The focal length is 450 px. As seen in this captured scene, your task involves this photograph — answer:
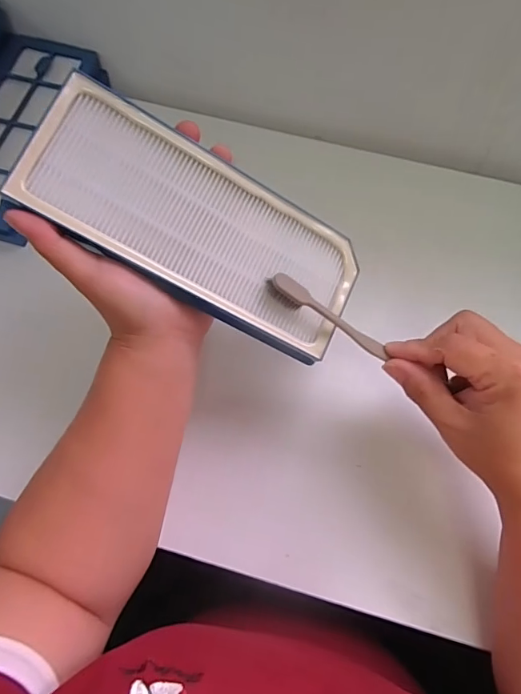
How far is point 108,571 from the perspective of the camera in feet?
0.899

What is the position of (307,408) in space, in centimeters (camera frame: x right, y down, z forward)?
(3.6, 4.8, 34.4)

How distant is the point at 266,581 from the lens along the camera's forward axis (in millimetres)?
316

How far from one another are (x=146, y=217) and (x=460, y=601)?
329 millimetres

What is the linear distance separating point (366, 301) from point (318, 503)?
40.1 centimetres

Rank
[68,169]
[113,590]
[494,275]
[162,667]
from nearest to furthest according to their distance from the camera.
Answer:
1. [162,667]
2. [68,169]
3. [113,590]
4. [494,275]

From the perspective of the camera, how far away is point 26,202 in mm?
235

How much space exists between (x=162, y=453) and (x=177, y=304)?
0.096 metres

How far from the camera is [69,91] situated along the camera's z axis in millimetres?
245

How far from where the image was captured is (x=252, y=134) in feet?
1.972

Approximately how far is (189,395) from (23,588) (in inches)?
5.66

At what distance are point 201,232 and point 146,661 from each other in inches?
9.02

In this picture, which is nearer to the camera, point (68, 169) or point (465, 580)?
point (68, 169)

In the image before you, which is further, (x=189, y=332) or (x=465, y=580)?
(x=465, y=580)

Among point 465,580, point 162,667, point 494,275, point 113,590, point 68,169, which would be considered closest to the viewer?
point 162,667

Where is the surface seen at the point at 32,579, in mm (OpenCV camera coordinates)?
(-132, 134, 260)

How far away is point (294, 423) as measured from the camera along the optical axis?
345mm

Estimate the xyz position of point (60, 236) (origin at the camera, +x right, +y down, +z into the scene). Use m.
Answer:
(-0.108, -0.060, 0.244)

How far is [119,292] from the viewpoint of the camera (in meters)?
0.250

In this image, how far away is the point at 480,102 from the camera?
1.240 feet

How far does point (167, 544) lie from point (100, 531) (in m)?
0.065

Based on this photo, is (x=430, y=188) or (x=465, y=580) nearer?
(x=465, y=580)

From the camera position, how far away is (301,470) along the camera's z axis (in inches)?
13.33
